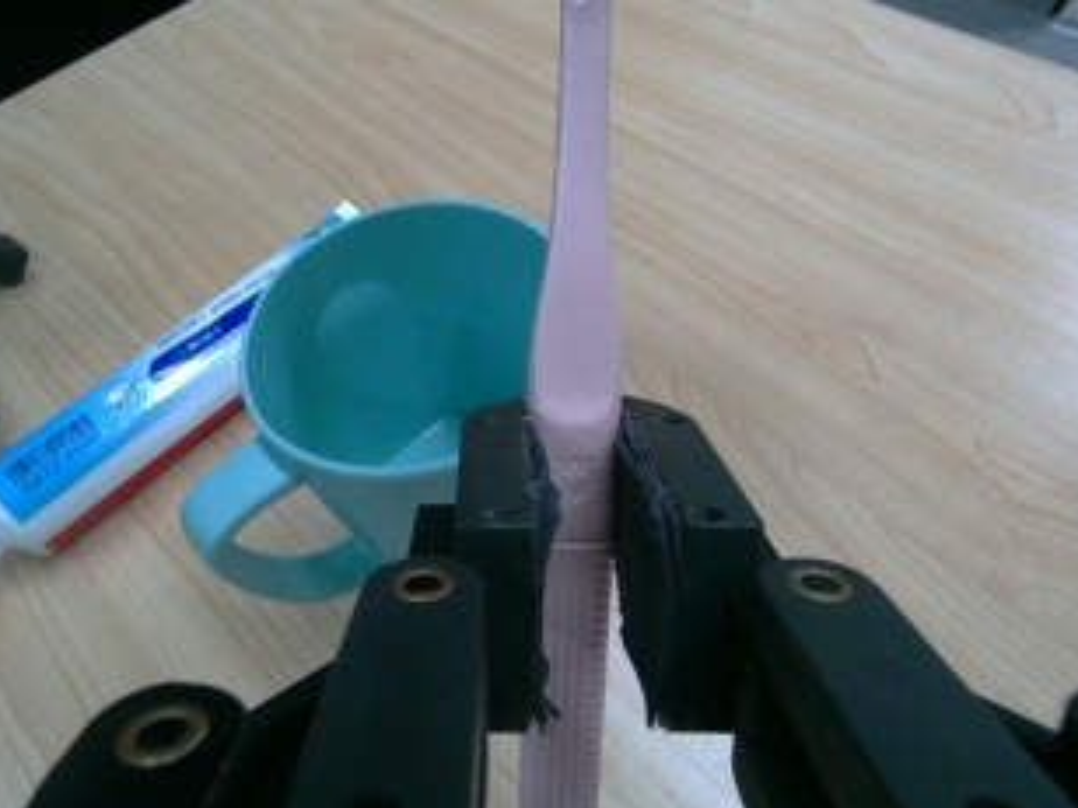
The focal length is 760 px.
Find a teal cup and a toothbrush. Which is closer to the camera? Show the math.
Teal cup: pixel (390, 323), depth ≈ 23.4 cm
Toothbrush: pixel (575, 327), depth ≈ 9.5 cm
Comparison: 9.5 < 23.4
Closer to the camera: toothbrush
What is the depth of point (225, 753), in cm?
5.6
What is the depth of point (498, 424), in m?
0.10
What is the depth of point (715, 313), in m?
0.30
